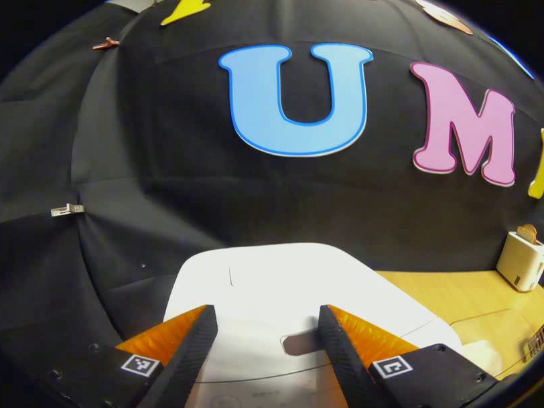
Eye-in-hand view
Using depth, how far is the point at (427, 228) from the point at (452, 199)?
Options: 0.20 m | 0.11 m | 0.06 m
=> 0.11 m
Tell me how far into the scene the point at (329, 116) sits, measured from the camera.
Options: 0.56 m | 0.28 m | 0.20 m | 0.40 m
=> 0.40 m
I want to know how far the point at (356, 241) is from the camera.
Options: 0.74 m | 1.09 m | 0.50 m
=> 0.50 m
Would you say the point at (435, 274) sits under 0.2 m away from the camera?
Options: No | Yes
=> No
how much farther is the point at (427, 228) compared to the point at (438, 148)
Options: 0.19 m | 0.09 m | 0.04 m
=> 0.09 m
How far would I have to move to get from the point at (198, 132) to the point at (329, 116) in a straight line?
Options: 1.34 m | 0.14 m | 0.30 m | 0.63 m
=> 0.30 m
